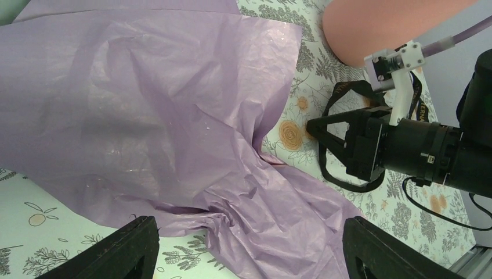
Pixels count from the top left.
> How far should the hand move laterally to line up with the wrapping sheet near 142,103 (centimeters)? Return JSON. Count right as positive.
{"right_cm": -6.0}
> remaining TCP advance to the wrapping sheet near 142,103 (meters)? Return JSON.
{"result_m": 0.060}
